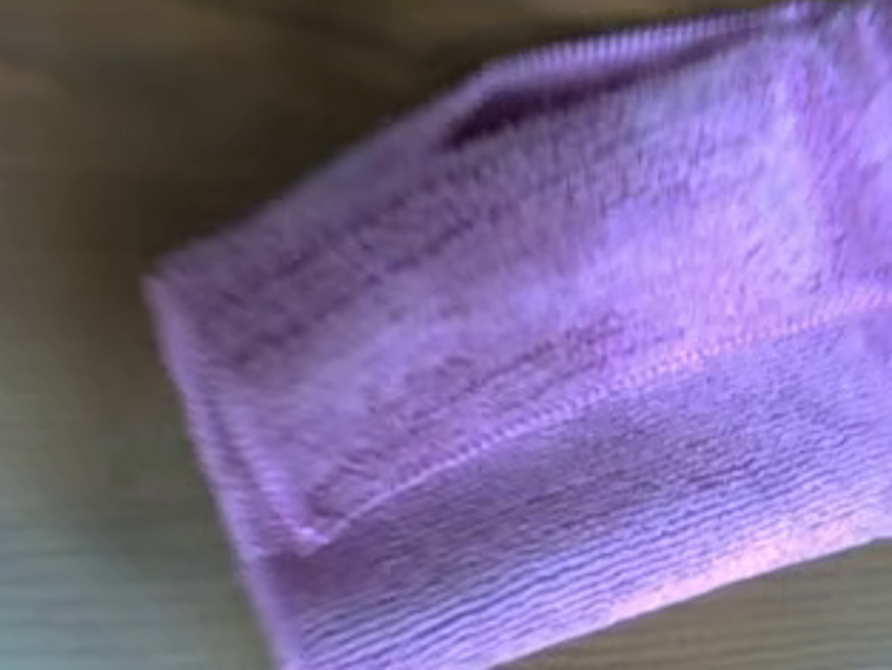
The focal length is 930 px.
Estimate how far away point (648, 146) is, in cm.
17.6
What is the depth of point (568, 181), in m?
0.172
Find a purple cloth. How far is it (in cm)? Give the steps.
Pixel: (810, 277)
Edge pixels: (704, 19), (817, 555)
Size in the image = √((817 - 704)² + (555 - 19)²) = 548 px
Actual size ≈ 11.9 cm
Distance = focal length · actual size / size in the image = 930 · 11.9 / 548 = 20.2 cm
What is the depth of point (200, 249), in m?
0.169
